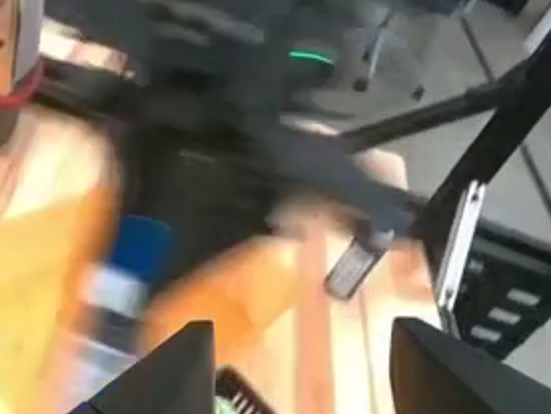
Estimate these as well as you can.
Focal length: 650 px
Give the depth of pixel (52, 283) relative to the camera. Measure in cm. roughly 55.5 centimeters
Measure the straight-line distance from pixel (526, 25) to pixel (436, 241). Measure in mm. roughly 4597 millimeters
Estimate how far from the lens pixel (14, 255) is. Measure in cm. roughly 52.9 centimeters
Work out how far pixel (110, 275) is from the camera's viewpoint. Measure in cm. roughly 27.4 centimeters
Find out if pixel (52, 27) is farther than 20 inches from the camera yes
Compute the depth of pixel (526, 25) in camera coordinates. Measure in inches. roughly 192.5 inches
